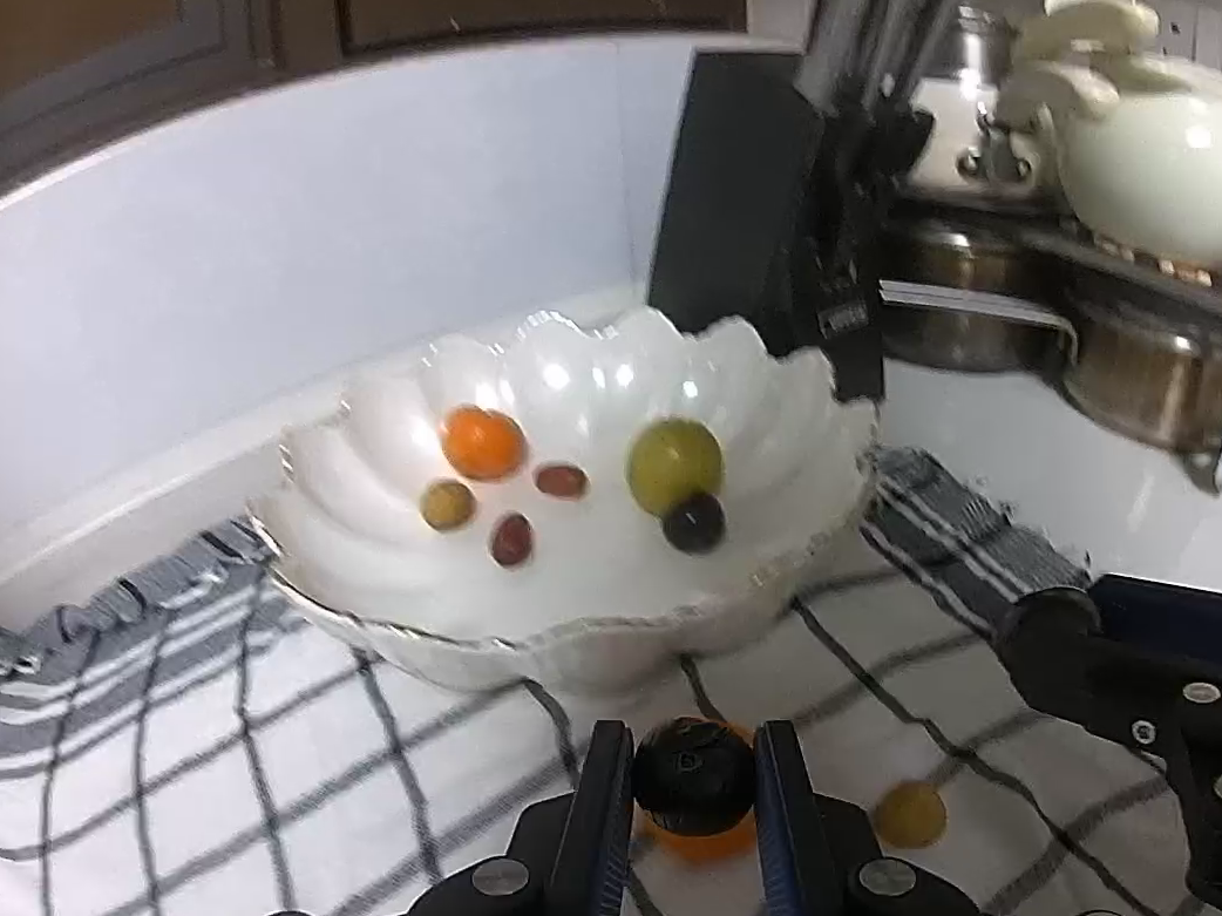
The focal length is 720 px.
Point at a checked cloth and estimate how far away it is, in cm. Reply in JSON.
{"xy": [149, 774], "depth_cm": 24.5}
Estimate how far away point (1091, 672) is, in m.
0.128
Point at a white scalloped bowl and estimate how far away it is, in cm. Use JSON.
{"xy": [605, 599], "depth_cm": 31.9}
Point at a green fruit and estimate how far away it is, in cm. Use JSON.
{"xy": [677, 462], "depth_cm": 34.2}
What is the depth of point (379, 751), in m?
0.261
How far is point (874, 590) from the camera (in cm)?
32.6
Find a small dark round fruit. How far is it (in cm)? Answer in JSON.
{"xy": [697, 526], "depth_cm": 32.8}
